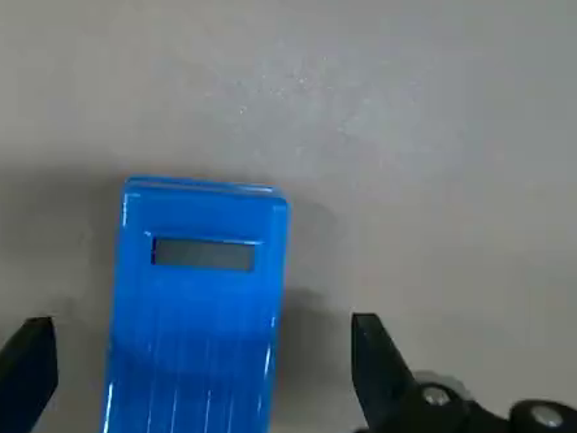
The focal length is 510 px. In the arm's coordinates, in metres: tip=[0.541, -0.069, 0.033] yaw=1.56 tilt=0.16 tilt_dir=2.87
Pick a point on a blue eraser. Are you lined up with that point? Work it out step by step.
Blue eraser: pixel (196, 311)
Spot straight below the gripper: (208, 319)
Gap right in the image ≈ -0.004 m
Gap up in the image ≈ 0.003 m
Image right, in the arm's axes = (cos(yaw), sin(yaw)) = (cos(1.56), sin(1.56)) = (0.011, 1.000)
Image up, in the arm's axes = (-sin(yaw), cos(yaw)) = (-1.000, 0.011)
Move = gap right × image right + gap up × image up = -0.004 × (0.011, 1.000) + 0.003 × (-1.000, 0.011) = (-0.003, -0.004) m
New position = tip + move = (0.541, -0.069) + (-0.003, -0.004) = (0.538, -0.073) m
Distance to move = √((-0.003)² + (-0.004)²) = 0.005 m
Lined up (within 0.02 m)? 0.005 < 0.02, so yes
